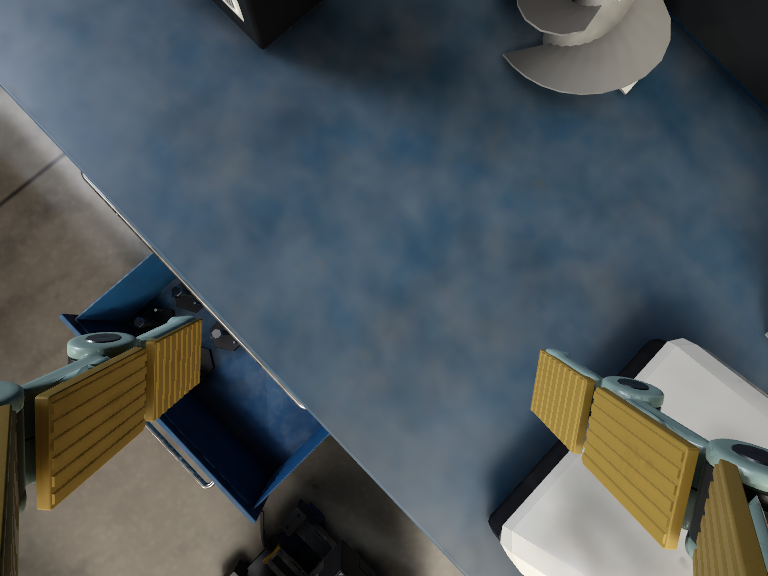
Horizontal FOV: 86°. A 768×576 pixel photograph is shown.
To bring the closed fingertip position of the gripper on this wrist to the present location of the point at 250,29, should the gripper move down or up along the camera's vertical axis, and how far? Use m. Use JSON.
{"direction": "up", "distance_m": 0.276}

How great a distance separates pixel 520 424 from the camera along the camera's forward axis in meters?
0.38

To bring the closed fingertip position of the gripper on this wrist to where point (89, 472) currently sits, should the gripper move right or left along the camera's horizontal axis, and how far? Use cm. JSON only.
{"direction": "left", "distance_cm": 8.2}

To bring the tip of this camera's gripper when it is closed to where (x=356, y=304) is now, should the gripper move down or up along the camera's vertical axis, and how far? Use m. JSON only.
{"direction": "up", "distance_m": 0.023}

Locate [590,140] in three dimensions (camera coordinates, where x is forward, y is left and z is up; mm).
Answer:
(414, -210, 150)

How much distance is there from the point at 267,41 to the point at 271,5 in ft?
0.12

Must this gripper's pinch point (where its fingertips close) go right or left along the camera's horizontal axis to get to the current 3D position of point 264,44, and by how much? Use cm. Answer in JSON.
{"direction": "left", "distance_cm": 10.8}

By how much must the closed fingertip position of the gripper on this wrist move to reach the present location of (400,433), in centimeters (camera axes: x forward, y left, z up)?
(17.4, -2.1, -9.3)

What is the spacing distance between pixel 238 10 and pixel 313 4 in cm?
7.7

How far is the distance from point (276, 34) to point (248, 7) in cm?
5.0

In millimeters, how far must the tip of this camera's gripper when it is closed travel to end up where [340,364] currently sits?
182

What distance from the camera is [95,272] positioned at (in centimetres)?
118.8

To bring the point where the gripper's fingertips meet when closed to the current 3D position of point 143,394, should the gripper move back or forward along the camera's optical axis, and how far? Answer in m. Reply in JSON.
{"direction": "back", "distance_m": 0.049}

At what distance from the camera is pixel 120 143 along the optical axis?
14.84 inches

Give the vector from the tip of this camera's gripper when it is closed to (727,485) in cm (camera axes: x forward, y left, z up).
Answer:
(-10.1, -8.6, -0.8)

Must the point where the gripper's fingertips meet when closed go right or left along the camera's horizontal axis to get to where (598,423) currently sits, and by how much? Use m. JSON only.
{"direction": "right", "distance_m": 0.085}

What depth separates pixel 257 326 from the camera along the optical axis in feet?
1.21

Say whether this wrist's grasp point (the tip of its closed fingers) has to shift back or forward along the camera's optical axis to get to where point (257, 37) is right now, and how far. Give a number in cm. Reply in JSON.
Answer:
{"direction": "forward", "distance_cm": 18.2}

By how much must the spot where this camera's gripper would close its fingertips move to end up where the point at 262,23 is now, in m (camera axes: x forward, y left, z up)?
(0.170, 0.103, 0.276)

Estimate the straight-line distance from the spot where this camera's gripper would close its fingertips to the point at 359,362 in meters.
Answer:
0.18
